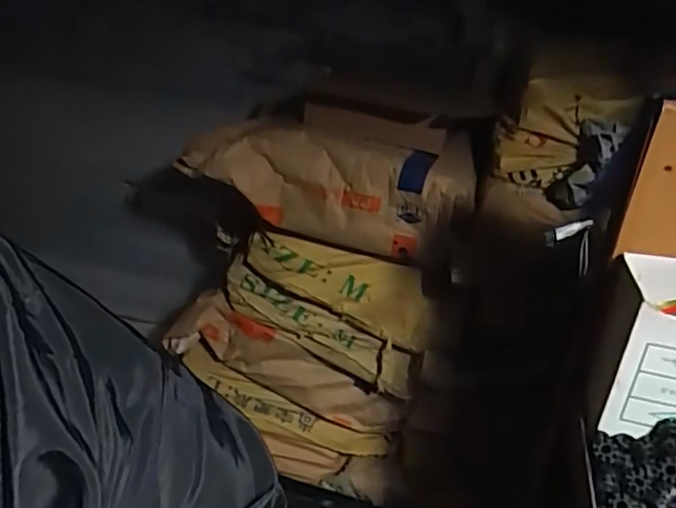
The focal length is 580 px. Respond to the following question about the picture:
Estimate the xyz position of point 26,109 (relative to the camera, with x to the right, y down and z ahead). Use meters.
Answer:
(-0.913, -0.423, 1.707)

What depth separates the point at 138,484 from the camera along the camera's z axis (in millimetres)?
256

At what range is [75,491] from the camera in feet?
0.666

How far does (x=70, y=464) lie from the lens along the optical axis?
20.1 cm

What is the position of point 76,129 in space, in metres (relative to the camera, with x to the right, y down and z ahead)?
(-0.759, -0.360, 1.689)

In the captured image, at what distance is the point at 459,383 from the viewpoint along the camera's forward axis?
1089mm

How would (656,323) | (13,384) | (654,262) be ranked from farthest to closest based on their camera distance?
(654,262), (656,323), (13,384)

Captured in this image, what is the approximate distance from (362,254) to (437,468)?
503 millimetres

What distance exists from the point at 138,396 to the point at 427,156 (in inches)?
34.10

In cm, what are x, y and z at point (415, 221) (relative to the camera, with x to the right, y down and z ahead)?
(13.5, -5.6, 101.1)

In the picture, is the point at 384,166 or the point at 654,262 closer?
the point at 654,262

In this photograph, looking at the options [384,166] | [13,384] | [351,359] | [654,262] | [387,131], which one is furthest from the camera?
[351,359]

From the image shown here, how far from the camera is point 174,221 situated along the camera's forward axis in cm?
176.2

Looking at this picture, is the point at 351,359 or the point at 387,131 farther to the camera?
the point at 351,359

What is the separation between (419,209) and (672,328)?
573 mm

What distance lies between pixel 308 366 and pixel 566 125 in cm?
72.5

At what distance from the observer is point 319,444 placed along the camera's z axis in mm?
1372

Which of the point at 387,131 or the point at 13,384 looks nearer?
the point at 13,384

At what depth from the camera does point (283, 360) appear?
1307 millimetres

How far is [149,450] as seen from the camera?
26.3 centimetres

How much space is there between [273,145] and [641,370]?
731mm

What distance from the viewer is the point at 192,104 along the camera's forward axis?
141.8 cm

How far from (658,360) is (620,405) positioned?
2.12 inches
